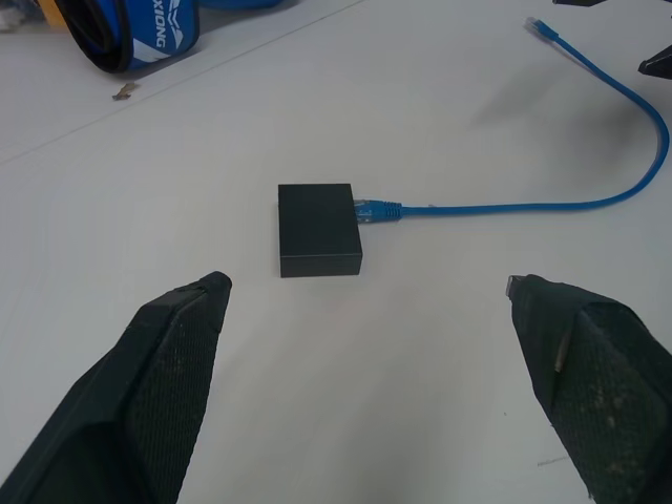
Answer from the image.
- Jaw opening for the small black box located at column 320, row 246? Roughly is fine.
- 42 mm
